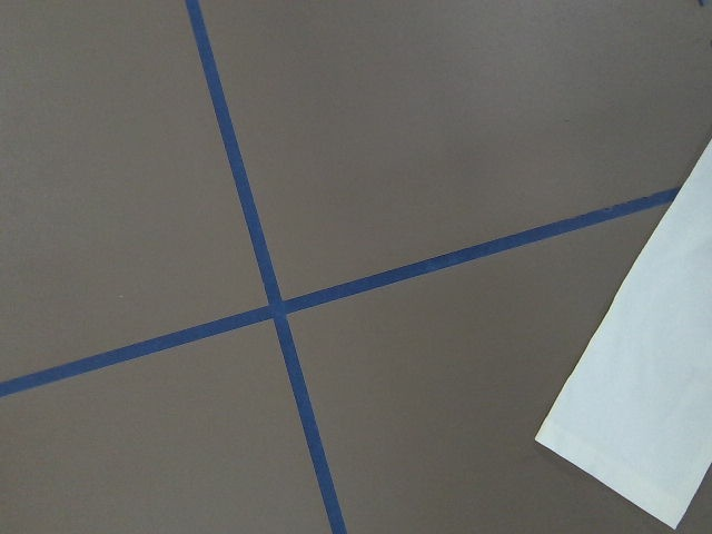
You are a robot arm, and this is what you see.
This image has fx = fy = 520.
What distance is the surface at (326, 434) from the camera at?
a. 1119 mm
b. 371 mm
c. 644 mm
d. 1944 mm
b.
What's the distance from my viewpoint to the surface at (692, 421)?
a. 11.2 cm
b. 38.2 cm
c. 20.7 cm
b.
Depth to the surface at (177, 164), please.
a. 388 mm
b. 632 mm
a.
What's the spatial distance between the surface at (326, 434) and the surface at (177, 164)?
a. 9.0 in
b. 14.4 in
a.
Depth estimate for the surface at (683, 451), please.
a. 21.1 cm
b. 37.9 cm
b.
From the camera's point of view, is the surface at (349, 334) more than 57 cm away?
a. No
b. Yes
a.
